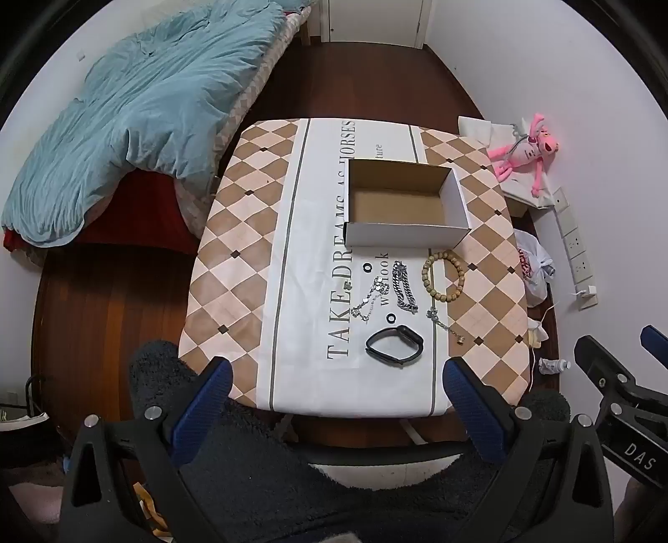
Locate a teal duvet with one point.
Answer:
(138, 117)

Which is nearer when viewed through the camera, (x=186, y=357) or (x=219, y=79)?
(x=186, y=357)

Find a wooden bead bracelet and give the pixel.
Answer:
(444, 298)

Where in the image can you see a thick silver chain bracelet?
(405, 288)

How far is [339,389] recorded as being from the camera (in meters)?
0.323

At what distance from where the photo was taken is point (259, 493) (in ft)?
0.765

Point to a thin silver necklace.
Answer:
(372, 299)

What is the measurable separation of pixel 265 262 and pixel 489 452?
36.7cm

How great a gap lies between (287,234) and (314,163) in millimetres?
162

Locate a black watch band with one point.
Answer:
[411,334]

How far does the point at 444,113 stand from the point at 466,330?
4.660 ft

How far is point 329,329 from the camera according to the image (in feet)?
1.143

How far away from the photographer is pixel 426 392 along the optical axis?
1.049 ft

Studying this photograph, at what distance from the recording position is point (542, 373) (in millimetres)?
676

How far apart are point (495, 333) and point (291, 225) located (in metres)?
0.372

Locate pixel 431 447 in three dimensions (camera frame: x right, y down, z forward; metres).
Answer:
(0.156, 0.268, 0.336)

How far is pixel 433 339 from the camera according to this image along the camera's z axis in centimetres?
34.3

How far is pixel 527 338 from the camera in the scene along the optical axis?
337 mm

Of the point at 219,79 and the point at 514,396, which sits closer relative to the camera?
the point at 514,396

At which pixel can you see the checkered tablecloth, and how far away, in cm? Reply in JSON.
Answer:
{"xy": [234, 267], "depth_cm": 37.7}

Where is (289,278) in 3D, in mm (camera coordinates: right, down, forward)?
(-67, -8, 371)

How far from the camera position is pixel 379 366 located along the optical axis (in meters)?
0.333

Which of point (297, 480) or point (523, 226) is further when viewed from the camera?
point (523, 226)
